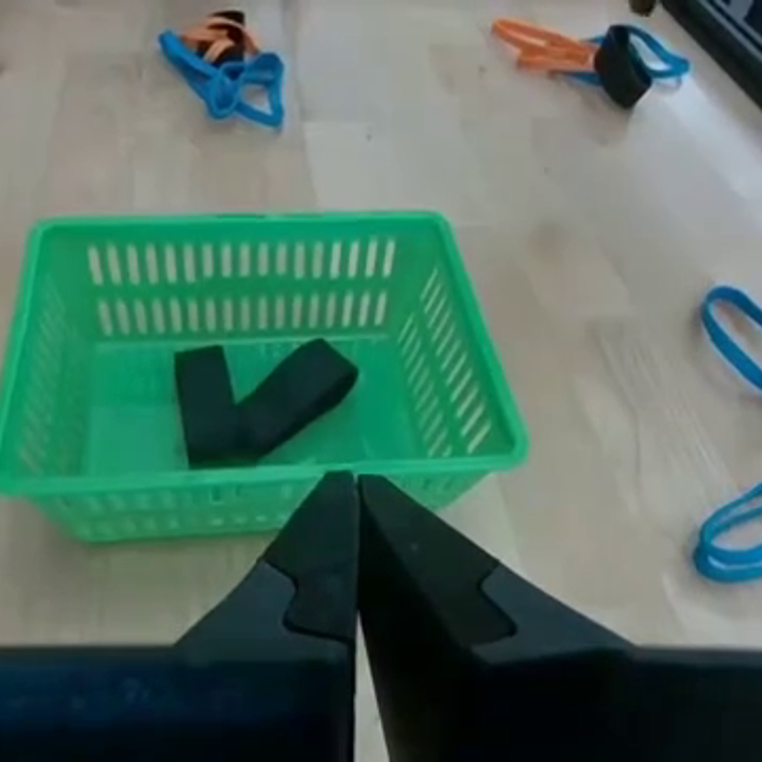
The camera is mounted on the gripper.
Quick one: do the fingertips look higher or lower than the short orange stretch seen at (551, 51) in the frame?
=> lower
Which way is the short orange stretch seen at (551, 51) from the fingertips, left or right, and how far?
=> 0.159 metres right
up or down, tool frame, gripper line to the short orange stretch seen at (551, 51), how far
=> 0.104 metres up
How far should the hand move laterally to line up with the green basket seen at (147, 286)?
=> 0.068 metres left
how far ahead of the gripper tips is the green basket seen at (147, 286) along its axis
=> 0.163 metres
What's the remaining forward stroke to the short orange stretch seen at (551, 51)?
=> 0.406 metres
